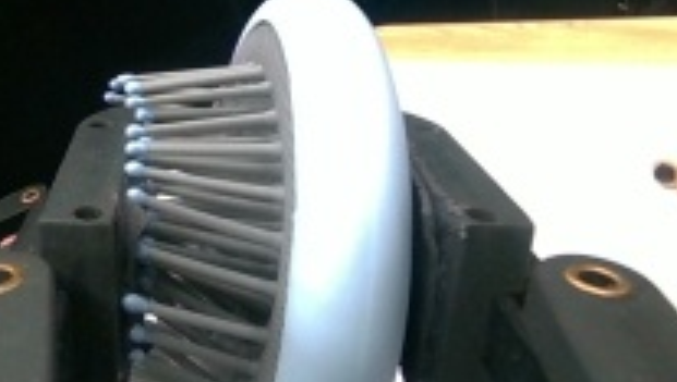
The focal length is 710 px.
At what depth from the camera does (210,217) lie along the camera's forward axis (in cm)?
9.1

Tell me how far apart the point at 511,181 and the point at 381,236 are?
31.7 centimetres

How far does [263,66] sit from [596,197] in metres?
0.283

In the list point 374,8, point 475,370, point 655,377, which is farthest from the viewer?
point 374,8

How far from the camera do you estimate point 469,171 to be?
93 millimetres

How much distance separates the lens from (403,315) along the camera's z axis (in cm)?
8.4

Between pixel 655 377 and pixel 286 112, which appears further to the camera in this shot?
pixel 286 112

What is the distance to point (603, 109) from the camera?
0.419 m

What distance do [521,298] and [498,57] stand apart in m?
0.460

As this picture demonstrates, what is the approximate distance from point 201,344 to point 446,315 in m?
0.030

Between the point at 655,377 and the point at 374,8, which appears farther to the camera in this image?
the point at 374,8

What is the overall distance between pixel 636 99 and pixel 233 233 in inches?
14.62

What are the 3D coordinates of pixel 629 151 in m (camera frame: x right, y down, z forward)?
(0.139, -0.020, 0.381)

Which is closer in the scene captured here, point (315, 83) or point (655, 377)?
point (655, 377)

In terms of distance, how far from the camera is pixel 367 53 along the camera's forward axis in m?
0.093

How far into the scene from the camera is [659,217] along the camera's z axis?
0.338 metres

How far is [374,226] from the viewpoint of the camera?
0.267ft

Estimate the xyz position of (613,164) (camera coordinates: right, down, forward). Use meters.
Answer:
(0.130, -0.014, 0.377)

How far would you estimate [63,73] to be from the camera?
118.6 cm

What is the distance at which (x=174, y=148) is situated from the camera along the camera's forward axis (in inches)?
3.78

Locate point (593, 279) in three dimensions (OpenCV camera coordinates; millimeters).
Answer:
(26, 9, 81)

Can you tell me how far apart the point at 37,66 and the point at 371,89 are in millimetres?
1196

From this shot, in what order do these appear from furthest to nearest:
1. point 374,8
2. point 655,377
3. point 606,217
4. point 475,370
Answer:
1. point 374,8
2. point 606,217
3. point 475,370
4. point 655,377
